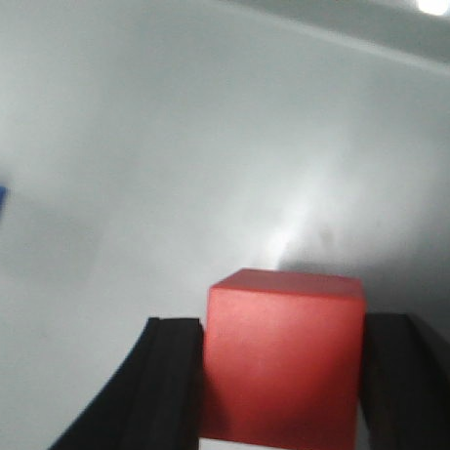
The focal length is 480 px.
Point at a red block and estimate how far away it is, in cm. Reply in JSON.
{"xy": [284, 332], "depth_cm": 10.3}
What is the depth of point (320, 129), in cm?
18.5
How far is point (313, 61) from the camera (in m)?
0.18
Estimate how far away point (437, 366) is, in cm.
9.1
